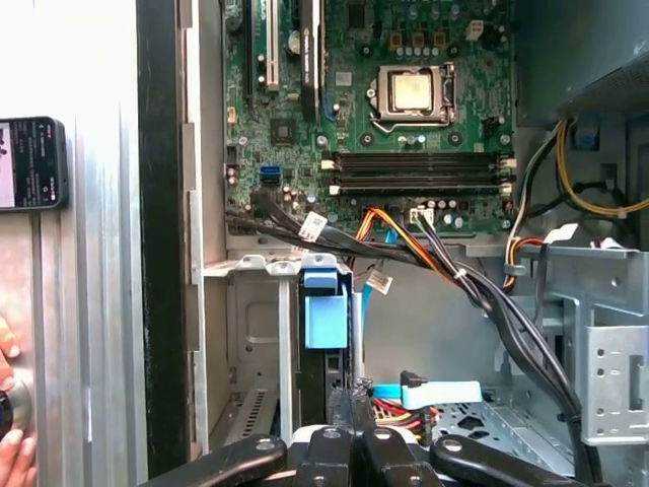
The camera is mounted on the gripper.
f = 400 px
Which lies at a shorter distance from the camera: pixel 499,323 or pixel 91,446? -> In the comparison between pixel 499,323 and pixel 91,446, the closer to the camera is pixel 499,323.
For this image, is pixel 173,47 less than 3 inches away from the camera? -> Nope
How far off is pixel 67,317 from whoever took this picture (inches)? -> In camera coordinates, pixel 67,317 has a depth of 14.0 inches.
